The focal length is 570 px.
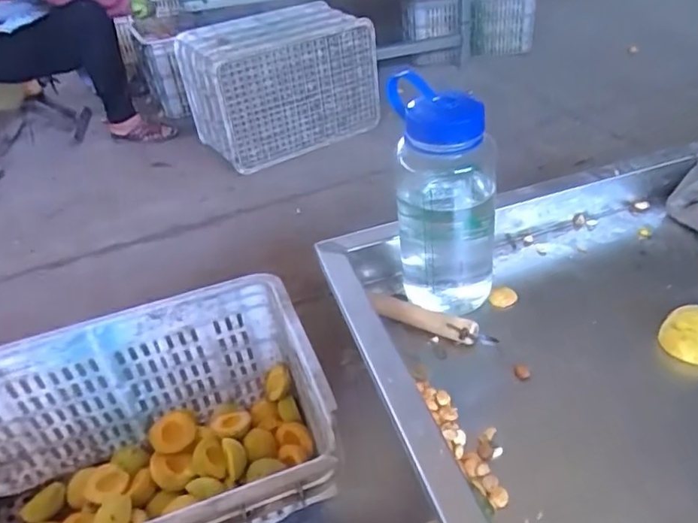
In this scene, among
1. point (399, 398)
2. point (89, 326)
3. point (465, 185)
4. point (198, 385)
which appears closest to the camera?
point (399, 398)

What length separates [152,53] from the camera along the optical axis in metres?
1.943

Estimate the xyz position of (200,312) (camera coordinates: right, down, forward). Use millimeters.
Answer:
(-217, 76, 851)

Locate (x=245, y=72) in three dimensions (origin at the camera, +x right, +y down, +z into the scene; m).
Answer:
(-0.272, -0.500, 1.522)

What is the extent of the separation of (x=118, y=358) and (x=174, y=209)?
77.6cm

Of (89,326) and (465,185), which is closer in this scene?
(465,185)

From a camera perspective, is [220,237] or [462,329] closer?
[462,329]

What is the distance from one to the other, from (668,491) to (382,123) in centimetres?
150.5

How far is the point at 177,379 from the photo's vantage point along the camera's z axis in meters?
0.904

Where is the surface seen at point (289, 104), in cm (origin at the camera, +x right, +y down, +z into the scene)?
(-17.0, -45.2, 164.0)

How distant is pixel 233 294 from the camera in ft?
2.779

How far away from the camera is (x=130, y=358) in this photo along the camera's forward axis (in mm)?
852

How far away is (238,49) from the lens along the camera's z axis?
1.524 m

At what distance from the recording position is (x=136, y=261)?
4.687ft

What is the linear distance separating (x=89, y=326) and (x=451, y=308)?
1.696 feet

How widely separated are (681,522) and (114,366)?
0.740 meters

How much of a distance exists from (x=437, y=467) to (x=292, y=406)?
58.0cm

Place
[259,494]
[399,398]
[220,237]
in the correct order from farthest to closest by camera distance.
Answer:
[220,237]
[259,494]
[399,398]

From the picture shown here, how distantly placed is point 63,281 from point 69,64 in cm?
78.7

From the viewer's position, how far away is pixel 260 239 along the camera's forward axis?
1454mm

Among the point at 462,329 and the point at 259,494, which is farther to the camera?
the point at 259,494

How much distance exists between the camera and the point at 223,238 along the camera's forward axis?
1.482 metres

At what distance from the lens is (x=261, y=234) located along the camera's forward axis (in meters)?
1.467
